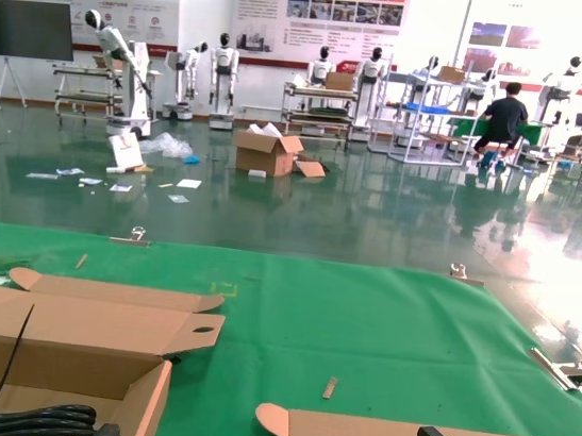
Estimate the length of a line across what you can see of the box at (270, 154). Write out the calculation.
Real span ≈ 55.0 cm
Edges: (236, 151), (292, 157)
Apparent span = √((292 − 236)² + (157 − 151)²) = 56 px
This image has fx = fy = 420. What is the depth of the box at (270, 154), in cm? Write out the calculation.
Distance from the camera = focal length × real span / apparent span = 420 × 55.0 / 56 = 412.5 cm
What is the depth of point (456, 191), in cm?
414.5
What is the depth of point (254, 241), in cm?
282.1
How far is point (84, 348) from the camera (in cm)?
39.1
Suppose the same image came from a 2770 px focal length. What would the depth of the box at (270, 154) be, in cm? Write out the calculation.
Distance from the camera = focal length × real span / apparent span = 2770 × 55.0 / 56 = 2720.5 cm
